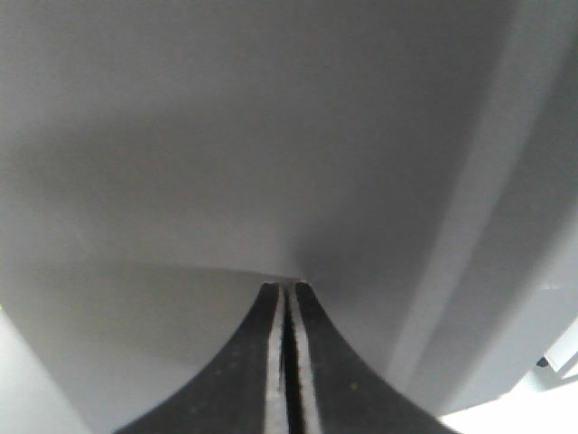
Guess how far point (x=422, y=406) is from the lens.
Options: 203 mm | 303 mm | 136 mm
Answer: 203 mm
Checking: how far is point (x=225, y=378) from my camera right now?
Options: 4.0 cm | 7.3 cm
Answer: 7.3 cm
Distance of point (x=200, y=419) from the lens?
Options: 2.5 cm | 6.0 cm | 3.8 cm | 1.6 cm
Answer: 6.0 cm
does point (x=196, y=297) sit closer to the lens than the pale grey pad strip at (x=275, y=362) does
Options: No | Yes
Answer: No
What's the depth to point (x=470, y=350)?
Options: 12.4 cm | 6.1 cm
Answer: 12.4 cm
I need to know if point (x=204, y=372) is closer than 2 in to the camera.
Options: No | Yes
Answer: No
